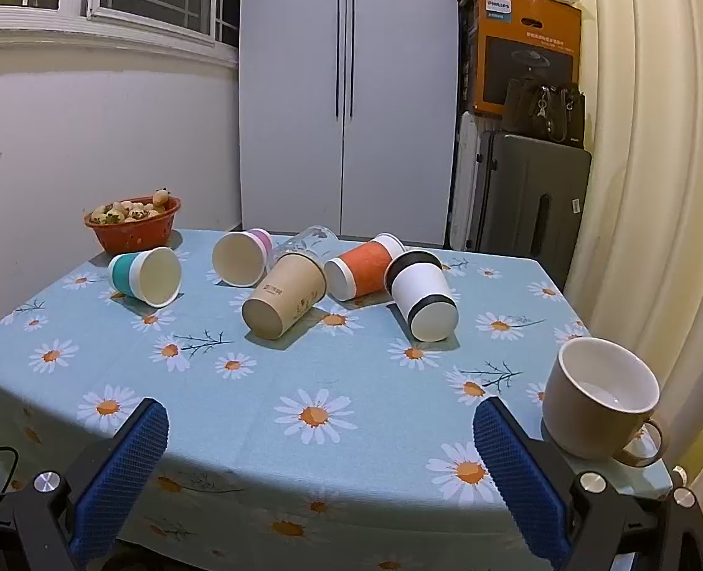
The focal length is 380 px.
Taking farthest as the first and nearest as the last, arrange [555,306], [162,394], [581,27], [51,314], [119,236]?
[581,27] → [119,236] → [555,306] → [51,314] → [162,394]

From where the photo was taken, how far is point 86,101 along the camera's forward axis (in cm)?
73.6

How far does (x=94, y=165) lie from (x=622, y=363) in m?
1.16

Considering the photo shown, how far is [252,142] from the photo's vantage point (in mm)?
1699

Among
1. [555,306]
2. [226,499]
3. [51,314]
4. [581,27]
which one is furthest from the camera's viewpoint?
[581,27]

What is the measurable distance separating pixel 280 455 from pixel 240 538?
0.12 meters

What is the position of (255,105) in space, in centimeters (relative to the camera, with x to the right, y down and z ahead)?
(-43.5, -85.2, 162.0)

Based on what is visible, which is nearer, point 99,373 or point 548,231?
point 99,373

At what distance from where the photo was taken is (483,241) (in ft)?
4.39

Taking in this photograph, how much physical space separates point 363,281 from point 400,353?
0.373 ft

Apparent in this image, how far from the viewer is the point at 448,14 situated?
1345 millimetres

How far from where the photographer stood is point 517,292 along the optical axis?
0.53 meters

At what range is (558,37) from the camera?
1078 millimetres

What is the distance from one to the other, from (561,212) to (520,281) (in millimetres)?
796

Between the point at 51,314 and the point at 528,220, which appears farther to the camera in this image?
the point at 528,220

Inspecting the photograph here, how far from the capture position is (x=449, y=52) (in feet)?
4.68

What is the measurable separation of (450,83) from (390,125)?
343mm

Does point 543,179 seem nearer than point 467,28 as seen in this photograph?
Yes

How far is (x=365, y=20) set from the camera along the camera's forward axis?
1.40 m

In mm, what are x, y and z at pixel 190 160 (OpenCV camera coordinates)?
(-623, -499, 1351)

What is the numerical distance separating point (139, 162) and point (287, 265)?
938 millimetres

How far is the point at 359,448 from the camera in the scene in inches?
10.66

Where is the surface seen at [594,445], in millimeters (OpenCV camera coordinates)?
(190, 119, 232)
